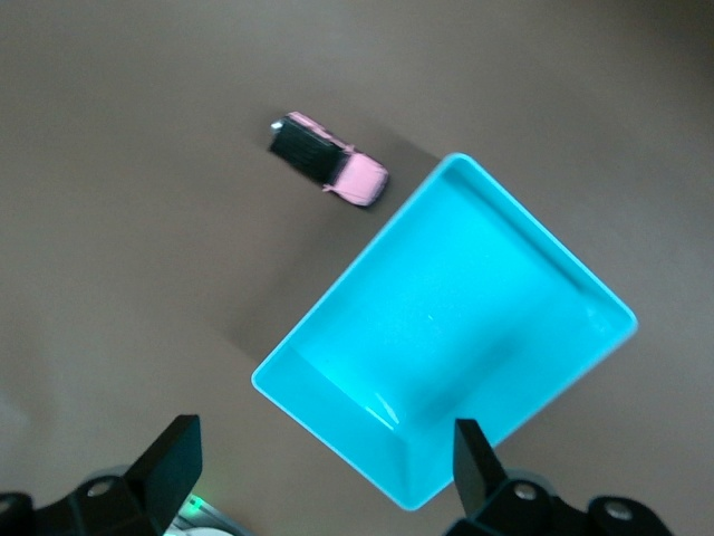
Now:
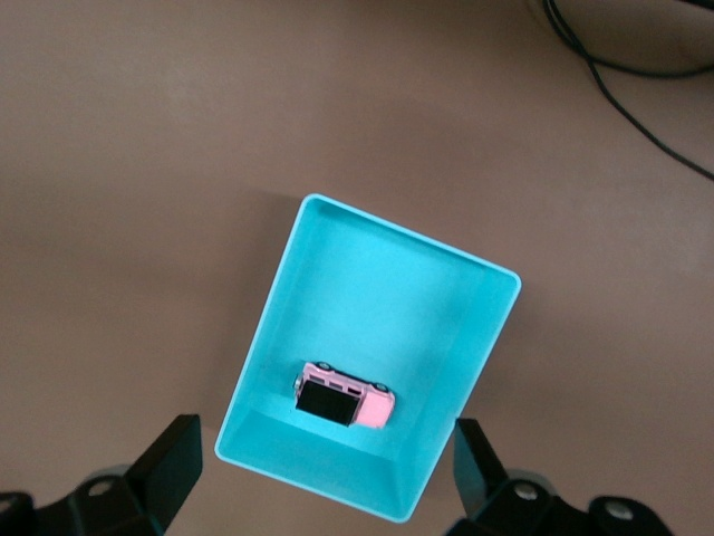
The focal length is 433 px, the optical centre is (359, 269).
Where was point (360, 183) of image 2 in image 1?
[493, 158]
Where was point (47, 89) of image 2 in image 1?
out of view
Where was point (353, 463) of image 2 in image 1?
[372, 434]
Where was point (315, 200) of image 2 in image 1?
[457, 161]
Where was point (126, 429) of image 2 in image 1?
[154, 317]
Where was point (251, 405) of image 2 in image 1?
[288, 340]
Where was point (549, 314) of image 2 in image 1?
[623, 361]
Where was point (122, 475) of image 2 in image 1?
on the gripper
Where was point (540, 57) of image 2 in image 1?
out of view
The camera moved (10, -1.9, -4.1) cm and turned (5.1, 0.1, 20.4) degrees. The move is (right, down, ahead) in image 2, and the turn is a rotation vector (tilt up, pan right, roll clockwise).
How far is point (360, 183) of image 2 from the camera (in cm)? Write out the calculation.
In image 1: (493, 158)
Lens distortion: small
Without the rotation = (493, 158) rotated by (-5.1, -0.1, -20.4) degrees = (450, 159)
Parallax in x = 450 - 360 = 90 px
Pixels from centre = 450 - 359 = 91 px
Depth = (focal length · move right - pixels from centre · move ahead) / parallax = (433 · 10 - 91 · (-4.1)) / 90 = (4330 - (-373.1)) / 90 = 4703.1 / 90 = 52.3 cm
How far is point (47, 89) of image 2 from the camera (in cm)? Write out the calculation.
In image 1: out of view, so can't triangulate
Depth ≈ 51.4 cm
